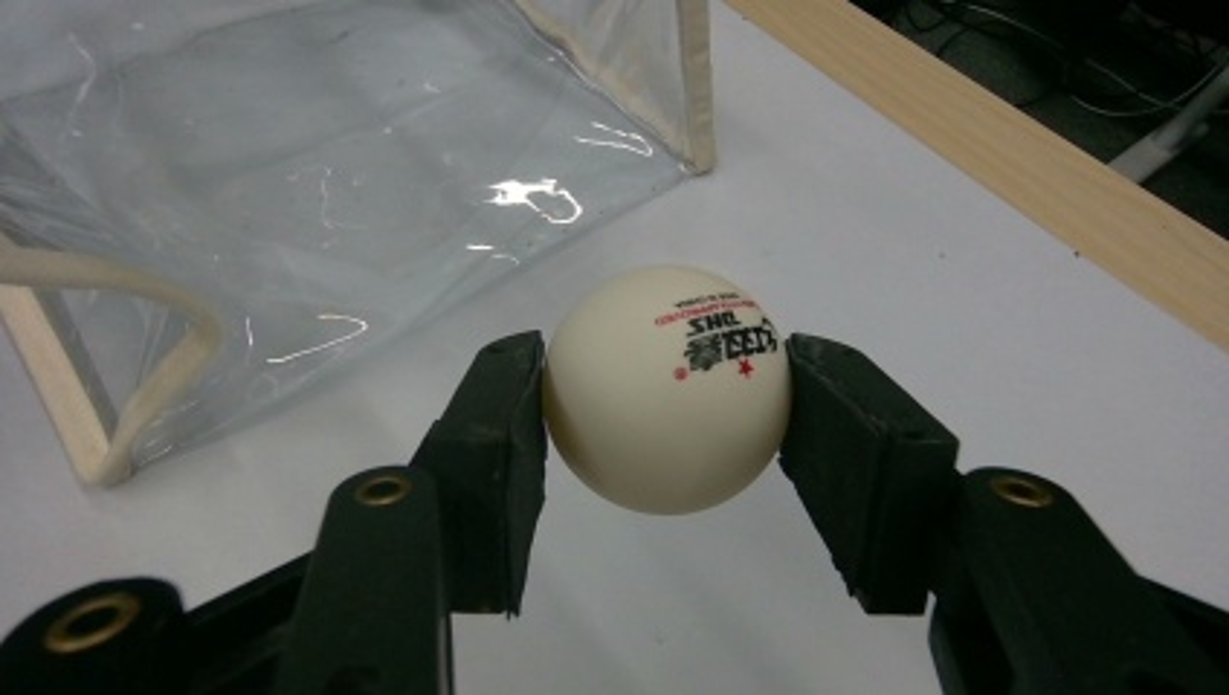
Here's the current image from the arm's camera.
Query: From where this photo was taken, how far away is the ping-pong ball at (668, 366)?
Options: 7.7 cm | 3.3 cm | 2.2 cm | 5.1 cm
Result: 7.7 cm
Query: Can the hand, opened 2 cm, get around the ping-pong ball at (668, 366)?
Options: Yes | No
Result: No
